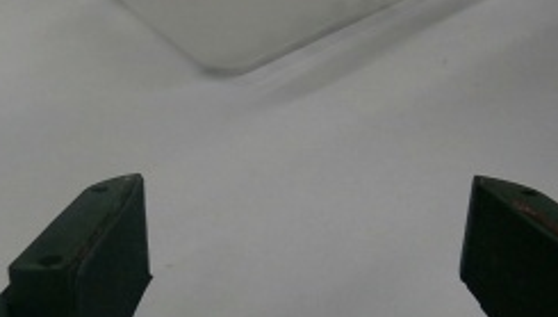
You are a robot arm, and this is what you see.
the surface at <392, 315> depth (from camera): 0.17 meters
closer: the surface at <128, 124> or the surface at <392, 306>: The surface at <392, 306>
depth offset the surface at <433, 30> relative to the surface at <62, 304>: 0.23 meters
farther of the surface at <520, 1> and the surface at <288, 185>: The surface at <520, 1>
